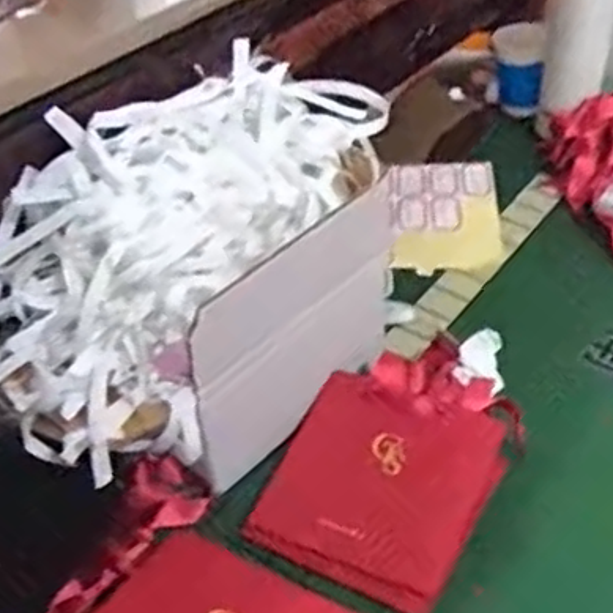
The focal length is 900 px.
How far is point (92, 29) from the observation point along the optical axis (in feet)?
2.101

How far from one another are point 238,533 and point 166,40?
13.64 inches

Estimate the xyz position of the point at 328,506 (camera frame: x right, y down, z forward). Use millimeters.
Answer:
(15, 140, 619)

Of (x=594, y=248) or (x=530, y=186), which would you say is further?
(x=530, y=186)

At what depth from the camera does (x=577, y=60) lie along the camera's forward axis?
88.5 cm

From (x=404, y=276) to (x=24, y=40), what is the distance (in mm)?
362

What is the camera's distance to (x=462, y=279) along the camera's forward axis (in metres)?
0.812

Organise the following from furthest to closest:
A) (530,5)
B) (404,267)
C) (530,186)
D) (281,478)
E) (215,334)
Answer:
(530,5)
(530,186)
(404,267)
(281,478)
(215,334)

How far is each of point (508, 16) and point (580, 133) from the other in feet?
0.684

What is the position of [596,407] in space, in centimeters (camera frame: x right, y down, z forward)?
(22.6, 7.8, 67.7)

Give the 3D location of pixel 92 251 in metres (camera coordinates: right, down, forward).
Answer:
(-0.131, -0.033, 0.569)

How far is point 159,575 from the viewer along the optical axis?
0.537 m

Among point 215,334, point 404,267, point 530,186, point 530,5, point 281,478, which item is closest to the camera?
point 215,334

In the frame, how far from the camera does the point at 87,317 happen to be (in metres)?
0.538

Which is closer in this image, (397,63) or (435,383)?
(435,383)

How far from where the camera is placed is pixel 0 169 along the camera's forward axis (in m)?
0.571

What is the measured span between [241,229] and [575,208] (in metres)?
0.416

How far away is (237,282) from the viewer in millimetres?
552

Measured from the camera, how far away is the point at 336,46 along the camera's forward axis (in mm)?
763

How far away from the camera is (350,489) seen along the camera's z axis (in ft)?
2.046

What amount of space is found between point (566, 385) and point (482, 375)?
0.224ft

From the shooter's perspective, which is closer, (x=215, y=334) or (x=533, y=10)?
(x=215, y=334)

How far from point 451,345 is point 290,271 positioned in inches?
7.65
